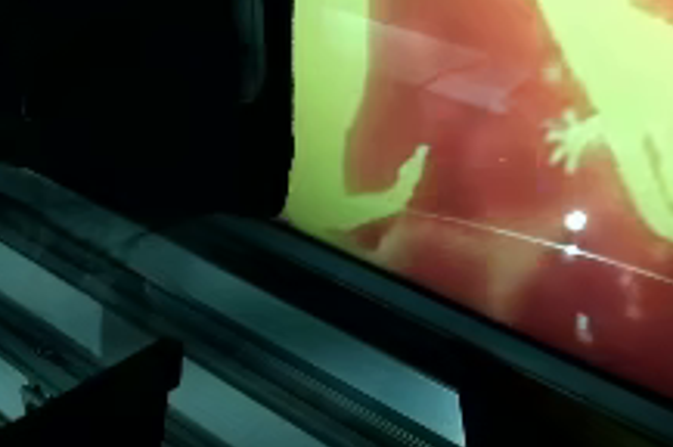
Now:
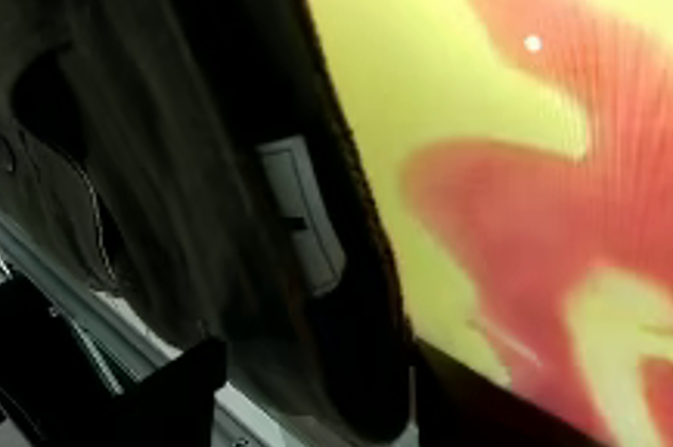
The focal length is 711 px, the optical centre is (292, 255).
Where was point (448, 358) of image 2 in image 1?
on the gripper
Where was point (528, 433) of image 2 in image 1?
on the gripper
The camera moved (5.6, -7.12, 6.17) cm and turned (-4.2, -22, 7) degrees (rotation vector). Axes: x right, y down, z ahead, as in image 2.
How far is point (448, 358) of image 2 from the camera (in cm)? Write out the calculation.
In image 1: it moves with the camera, so can't triangulate
Depth ≈ 14.9 cm
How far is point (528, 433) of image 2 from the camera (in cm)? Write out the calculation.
In image 1: it moves with the camera, so can't triangulate
Depth ≈ 11.5 cm
